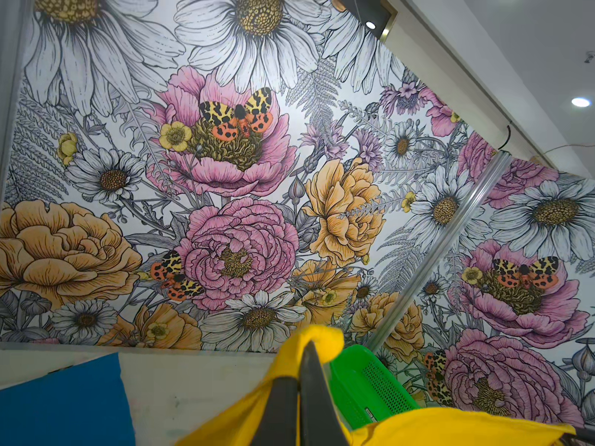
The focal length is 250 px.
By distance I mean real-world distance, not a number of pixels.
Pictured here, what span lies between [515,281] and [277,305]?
737mm

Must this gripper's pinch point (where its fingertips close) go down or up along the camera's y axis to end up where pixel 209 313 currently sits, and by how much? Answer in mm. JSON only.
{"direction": "down", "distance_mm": 201}

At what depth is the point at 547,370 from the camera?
66.5 centimetres

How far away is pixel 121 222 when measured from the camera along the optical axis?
0.564 m

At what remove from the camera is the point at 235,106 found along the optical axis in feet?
1.763

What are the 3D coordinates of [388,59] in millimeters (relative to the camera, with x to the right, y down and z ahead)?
(224, -377, 602)

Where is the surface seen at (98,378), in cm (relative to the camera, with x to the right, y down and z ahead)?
(-42.8, 31.4, 55.6)

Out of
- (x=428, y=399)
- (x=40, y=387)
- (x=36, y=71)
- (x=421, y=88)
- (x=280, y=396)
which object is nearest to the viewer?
(x=280, y=396)

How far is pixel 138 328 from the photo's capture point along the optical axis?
0.701 m

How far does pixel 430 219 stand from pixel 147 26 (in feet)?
3.076

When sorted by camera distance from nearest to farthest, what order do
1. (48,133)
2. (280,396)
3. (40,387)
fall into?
(280,396)
(48,133)
(40,387)

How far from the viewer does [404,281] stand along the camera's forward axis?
101.6 centimetres

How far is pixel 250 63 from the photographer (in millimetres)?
510

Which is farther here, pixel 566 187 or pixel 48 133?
pixel 566 187

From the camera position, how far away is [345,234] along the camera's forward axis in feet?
2.634

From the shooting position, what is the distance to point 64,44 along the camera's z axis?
0.408 metres

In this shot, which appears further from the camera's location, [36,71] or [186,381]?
[186,381]

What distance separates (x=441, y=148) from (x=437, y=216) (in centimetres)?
24.5

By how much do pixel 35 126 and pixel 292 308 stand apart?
75.0 cm

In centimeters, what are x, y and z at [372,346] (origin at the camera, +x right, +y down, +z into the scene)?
(32.8, 49.8, 110.3)

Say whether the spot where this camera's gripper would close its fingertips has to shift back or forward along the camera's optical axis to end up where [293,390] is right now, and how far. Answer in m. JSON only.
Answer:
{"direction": "back", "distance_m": 0.025}

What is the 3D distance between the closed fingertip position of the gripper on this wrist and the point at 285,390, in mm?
25

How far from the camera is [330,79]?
57.9 cm

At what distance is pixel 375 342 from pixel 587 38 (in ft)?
7.460

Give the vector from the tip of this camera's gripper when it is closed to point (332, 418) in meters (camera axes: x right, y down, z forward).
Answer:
(0.008, -0.003, -0.033)

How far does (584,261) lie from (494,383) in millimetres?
399
